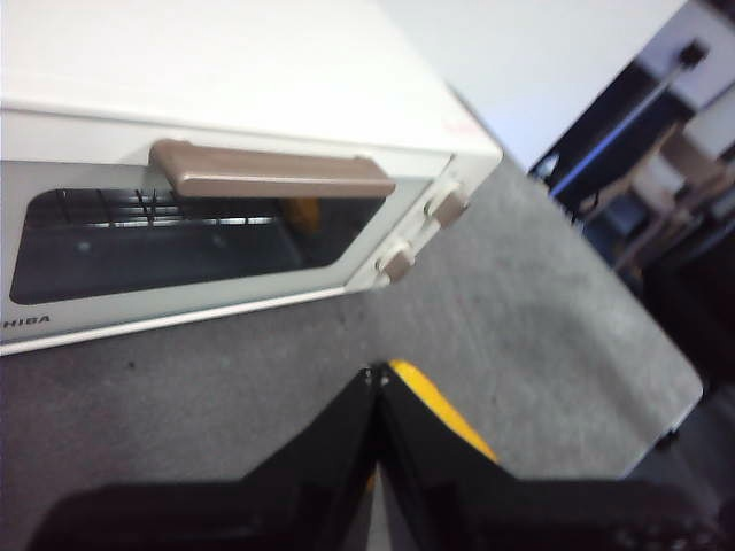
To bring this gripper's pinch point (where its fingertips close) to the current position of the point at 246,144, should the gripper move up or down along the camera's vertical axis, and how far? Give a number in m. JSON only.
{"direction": "up", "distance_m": 0.094}

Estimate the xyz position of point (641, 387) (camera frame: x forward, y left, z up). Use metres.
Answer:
(0.726, -0.367, -0.154)

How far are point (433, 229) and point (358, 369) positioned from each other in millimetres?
141

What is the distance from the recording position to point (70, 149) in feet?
0.682

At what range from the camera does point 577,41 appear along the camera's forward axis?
1.282 meters

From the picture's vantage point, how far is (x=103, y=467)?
31.0 centimetres

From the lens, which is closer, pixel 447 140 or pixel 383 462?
pixel 383 462

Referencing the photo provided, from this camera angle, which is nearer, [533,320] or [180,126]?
[180,126]

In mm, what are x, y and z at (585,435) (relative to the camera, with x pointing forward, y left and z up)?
(583, -232, -178)

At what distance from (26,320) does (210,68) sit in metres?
0.170

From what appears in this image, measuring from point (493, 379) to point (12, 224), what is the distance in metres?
0.454

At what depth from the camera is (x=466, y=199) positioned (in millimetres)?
413

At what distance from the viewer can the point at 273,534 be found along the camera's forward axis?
2.04 inches

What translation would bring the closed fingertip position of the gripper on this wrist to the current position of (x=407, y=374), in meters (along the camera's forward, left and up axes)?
(0.328, -0.026, -0.056)

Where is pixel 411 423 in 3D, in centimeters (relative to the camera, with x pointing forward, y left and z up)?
(9.7, -0.7, -2.7)

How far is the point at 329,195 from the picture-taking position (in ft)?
0.913

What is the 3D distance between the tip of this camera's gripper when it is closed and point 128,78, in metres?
0.183

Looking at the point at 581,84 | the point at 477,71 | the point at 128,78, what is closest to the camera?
the point at 128,78

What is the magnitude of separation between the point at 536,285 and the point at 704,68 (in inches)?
48.24

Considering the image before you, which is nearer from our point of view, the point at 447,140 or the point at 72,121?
the point at 72,121

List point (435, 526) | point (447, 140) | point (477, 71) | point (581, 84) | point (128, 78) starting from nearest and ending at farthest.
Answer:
point (435, 526), point (128, 78), point (447, 140), point (477, 71), point (581, 84)

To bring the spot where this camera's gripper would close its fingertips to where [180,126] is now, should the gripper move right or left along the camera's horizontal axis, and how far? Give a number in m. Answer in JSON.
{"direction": "left", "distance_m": 0.086}

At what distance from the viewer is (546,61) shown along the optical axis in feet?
4.197

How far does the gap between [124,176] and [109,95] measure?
3.9 centimetres

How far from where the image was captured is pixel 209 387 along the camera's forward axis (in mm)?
377

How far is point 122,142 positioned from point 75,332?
0.504ft

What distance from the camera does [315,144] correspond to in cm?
28.3
